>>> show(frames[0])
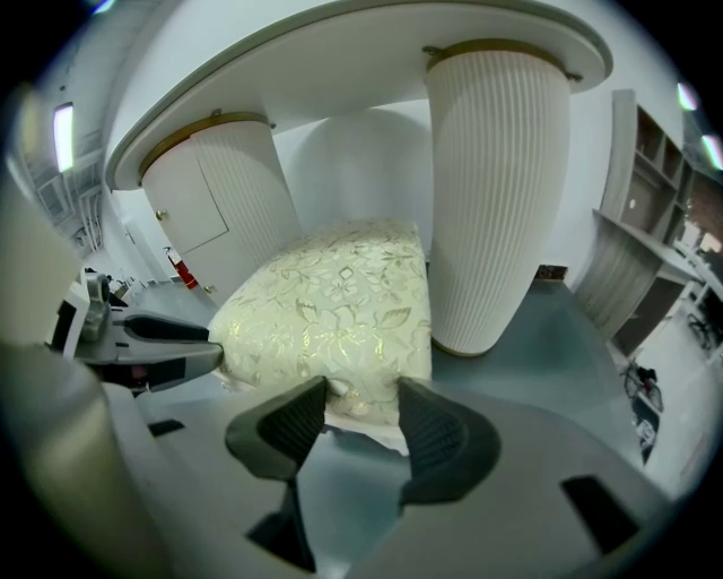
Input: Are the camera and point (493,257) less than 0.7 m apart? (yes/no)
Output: Yes
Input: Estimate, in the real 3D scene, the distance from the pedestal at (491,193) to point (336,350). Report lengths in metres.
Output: 0.314 m
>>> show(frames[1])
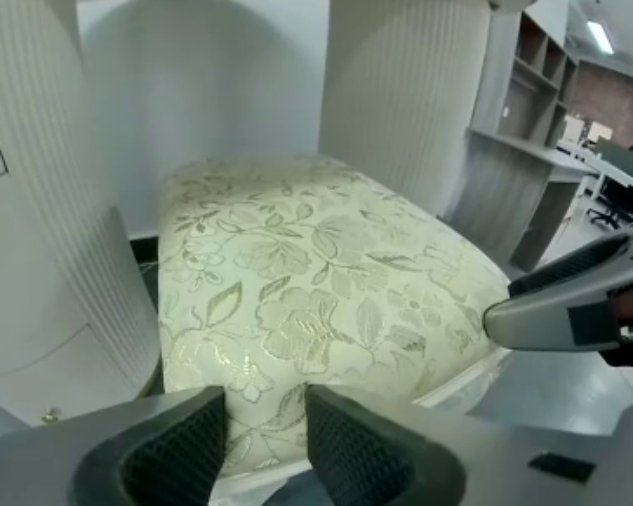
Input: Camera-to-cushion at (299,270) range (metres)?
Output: 0.148 m
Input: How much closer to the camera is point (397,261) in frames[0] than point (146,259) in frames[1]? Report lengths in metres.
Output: 0.549 m
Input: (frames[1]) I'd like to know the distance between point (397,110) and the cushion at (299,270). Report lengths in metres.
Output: 0.354 m
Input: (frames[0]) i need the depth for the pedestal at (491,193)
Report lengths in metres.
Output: 0.212 m
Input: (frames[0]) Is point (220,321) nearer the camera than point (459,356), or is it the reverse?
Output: Point (220,321)
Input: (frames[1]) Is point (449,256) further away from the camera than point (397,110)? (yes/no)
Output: No
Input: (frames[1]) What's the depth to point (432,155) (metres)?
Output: 0.423 m
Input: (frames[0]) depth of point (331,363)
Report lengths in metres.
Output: 0.110 m
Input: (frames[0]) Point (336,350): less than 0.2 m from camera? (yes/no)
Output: Yes
